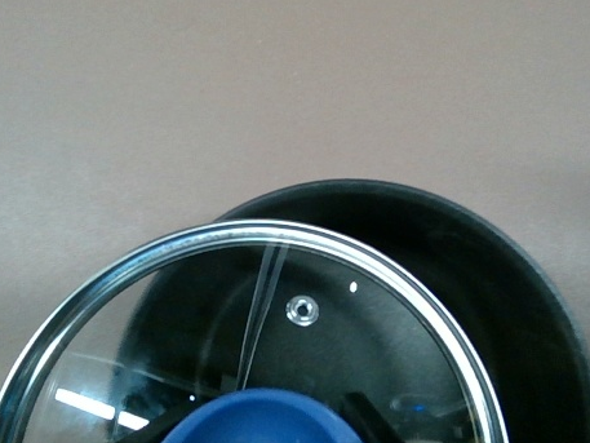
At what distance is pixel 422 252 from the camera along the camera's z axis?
0.666 feet

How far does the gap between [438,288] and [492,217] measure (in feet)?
0.23

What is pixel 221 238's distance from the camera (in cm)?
17.4

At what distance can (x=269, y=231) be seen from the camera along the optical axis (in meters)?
0.17

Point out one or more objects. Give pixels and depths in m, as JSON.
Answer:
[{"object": "lid", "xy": [278, 300], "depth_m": 0.185}, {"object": "dark pot", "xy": [524, 314], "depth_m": 0.192}]

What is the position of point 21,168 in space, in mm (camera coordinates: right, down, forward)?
(-153, -29, 283)

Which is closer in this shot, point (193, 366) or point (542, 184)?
point (193, 366)

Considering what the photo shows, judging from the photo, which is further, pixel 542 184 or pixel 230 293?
pixel 542 184

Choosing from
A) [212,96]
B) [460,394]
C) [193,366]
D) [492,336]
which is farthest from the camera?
[212,96]

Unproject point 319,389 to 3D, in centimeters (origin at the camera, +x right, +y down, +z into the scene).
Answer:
(0.9, 6.2, 18.1)

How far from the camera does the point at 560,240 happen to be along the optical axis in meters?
0.25

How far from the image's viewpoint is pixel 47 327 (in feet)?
0.52

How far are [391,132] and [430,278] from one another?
0.309 ft

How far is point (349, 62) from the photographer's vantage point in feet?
0.92

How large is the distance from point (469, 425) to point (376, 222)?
0.08 meters

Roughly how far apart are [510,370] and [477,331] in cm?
2.0

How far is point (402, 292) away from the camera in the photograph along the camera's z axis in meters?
0.17

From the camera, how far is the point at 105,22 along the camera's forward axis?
29.5 centimetres
